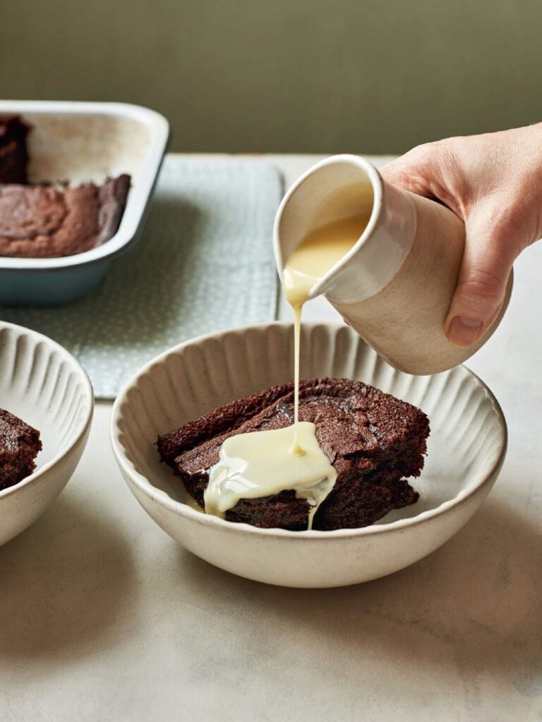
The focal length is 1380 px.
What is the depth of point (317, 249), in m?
0.57
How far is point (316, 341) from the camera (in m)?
0.69
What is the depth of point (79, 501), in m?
0.64
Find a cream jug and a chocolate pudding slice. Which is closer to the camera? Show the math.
Cream jug: at (384, 261), depth ≈ 53.1 cm
Chocolate pudding slice: at (341, 434), depth ≈ 60.4 cm
Compare the depths: 53.1 < 60.4
Closer to the camera: cream jug
